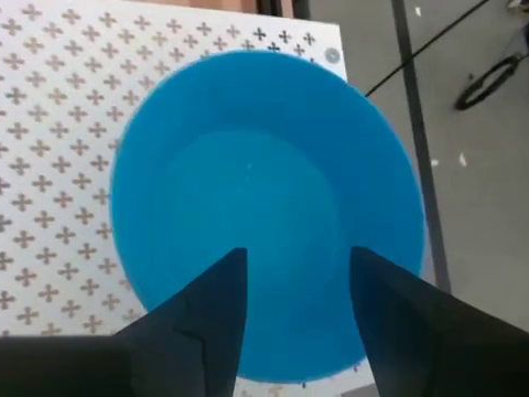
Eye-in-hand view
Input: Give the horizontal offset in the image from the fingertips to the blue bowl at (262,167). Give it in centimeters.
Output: left 1.3 centimeters
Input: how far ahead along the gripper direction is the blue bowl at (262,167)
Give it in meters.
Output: about 0.076 meters
